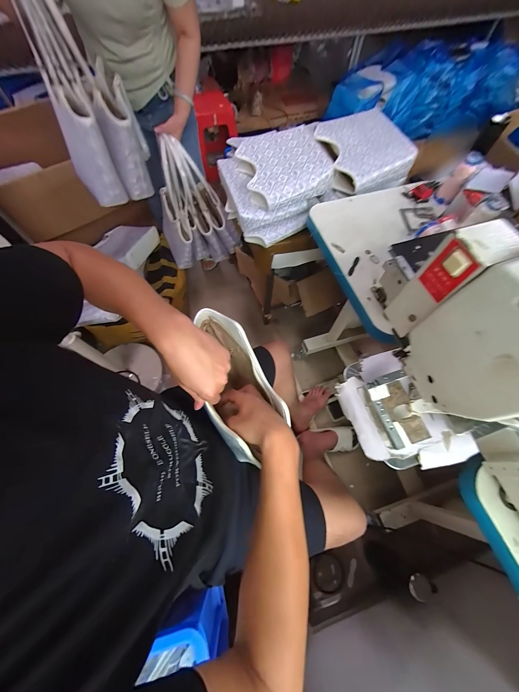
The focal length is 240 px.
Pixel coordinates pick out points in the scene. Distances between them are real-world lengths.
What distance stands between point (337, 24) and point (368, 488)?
3.051 meters

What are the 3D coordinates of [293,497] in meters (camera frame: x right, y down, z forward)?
(0.041, 0.182, 0.290)

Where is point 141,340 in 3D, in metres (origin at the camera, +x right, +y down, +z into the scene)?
(-0.602, -0.028, 1.227)

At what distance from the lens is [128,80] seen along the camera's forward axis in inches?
32.40

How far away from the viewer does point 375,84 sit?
1816 mm

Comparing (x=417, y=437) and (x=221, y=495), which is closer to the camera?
(x=417, y=437)

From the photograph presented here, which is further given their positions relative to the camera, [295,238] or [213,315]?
[295,238]

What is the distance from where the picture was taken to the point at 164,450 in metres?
0.319

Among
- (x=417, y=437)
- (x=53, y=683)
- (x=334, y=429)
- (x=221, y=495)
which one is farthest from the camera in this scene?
(x=334, y=429)

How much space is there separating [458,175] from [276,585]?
3.415 ft

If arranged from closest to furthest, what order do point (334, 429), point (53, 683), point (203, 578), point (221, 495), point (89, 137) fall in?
point (53, 683) < point (203, 578) < point (221, 495) < point (89, 137) < point (334, 429)

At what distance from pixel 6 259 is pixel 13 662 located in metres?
0.348

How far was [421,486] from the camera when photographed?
97.8 cm

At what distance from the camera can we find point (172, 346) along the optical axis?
0.326 meters

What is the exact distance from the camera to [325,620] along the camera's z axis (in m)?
0.832

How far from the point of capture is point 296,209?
0.804 meters

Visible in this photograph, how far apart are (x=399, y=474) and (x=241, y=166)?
136.4cm

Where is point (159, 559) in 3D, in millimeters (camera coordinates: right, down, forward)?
(-103, 220, 249)

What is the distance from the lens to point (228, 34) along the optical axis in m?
1.537

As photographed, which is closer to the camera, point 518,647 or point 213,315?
point 213,315

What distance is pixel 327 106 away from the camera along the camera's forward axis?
1964 mm

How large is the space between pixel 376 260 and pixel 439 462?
20.63 inches

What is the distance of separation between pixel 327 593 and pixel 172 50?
78.84 inches
